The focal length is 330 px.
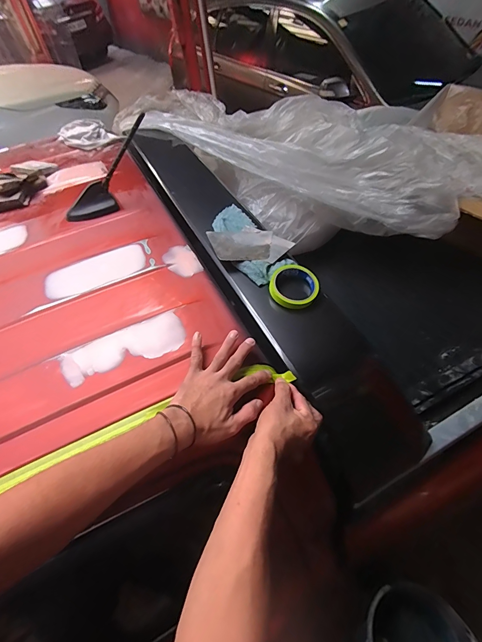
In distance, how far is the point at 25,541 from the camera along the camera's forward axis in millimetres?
285

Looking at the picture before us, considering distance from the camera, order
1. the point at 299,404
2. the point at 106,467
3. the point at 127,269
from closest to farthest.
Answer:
the point at 106,467 → the point at 299,404 → the point at 127,269

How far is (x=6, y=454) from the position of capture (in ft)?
1.604

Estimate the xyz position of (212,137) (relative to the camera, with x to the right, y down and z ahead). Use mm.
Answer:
(-95, -619, 1115)

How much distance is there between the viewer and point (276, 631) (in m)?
0.894

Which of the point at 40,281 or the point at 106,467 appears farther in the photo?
the point at 40,281

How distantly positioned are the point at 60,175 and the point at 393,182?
0.985 metres

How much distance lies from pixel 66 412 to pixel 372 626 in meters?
1.027

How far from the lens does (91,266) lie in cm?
70.6

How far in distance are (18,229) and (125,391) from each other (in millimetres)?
541

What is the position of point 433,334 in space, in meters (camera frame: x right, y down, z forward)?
(0.598, 0.043, 1.027)

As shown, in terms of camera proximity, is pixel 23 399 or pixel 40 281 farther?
pixel 40 281

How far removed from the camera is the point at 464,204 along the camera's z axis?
101.3cm

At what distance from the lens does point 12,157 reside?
107.1 cm

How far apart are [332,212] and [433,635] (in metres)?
1.386

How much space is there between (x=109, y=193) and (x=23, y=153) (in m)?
0.532

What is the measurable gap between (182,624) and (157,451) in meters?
0.167

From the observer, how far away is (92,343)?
1.912 feet

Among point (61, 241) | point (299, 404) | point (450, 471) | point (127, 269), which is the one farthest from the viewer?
point (450, 471)

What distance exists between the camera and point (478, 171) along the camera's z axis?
102.4 cm

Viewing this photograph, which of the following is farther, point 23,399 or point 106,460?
point 23,399

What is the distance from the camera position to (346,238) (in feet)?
4.040

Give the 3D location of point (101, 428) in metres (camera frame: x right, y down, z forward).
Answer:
(-0.213, 0.165, 0.506)
